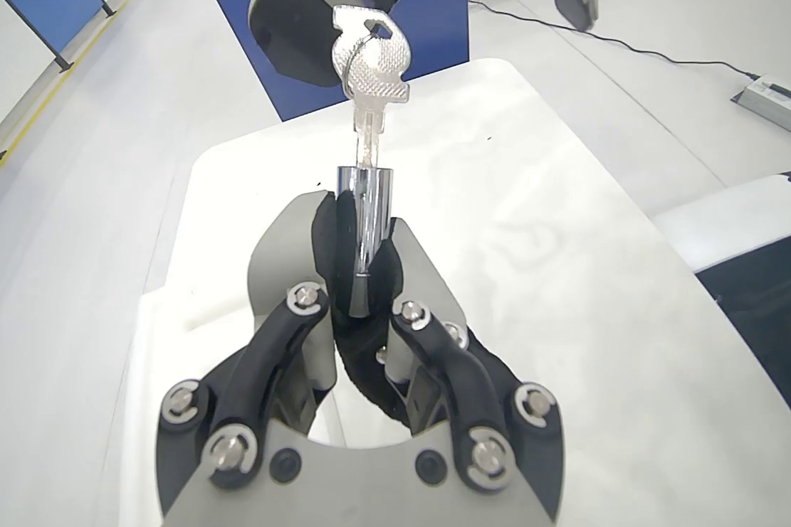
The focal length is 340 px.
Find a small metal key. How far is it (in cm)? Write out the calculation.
Pixel: (370, 62)
Opposite edges: (367, 167), (372, 9)
Size in the image = √((372 − 367)² + (167 − 9)²) = 158 px
Actual size ≈ 5.7 cm
Depth = focal length × actual size / size in the image = 340 × 5.7 / 158 = 12.3 cm
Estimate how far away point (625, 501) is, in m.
0.229
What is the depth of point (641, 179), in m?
1.056
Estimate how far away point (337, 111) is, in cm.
61.7
